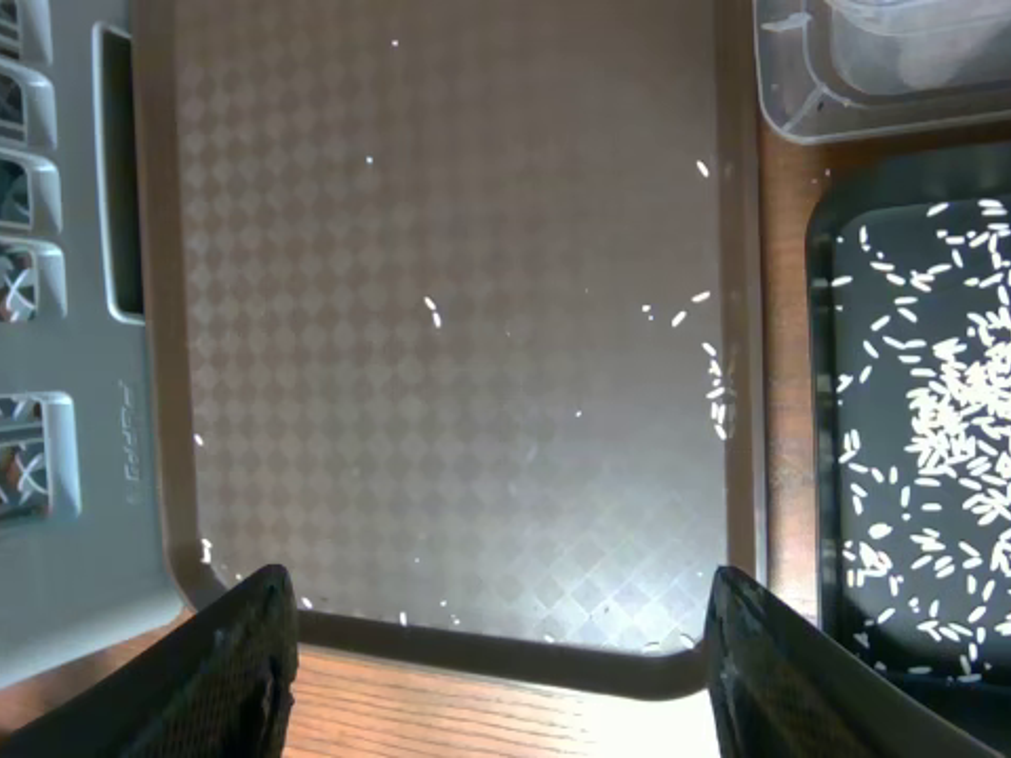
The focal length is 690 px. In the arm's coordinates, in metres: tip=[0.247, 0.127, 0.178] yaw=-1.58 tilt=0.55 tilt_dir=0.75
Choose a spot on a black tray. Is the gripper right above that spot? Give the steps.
Black tray: at (881, 201)
Spot straight below the gripper: (682, 449)
Error right in the picture ≈ 0.066 m
Error up in the picture ≈ 0.091 m
Picture right, in the arm's axes = (cos(yaw), sin(yaw)) = (cos(-1.58), sin(-1.58)) = (-0.009, -1.000)
Picture up, in the arm's axes = (-sin(yaw), cos(yaw)) = (1.000, -0.009)
Move = error right × picture right + error up × picture up = 0.066 × (-0.009, -1.000) + 0.091 × (1.000, -0.009) = (0.090, -0.067) m
New position = tip + move = (0.247, 0.127) + (0.090, -0.067) = (0.337, 0.060) m
Length of the move = √(0.090² + (-0.067)²) = 0.112 m
Lined up (within 0.02 m)? 0.112 ≥ 0.02, so no
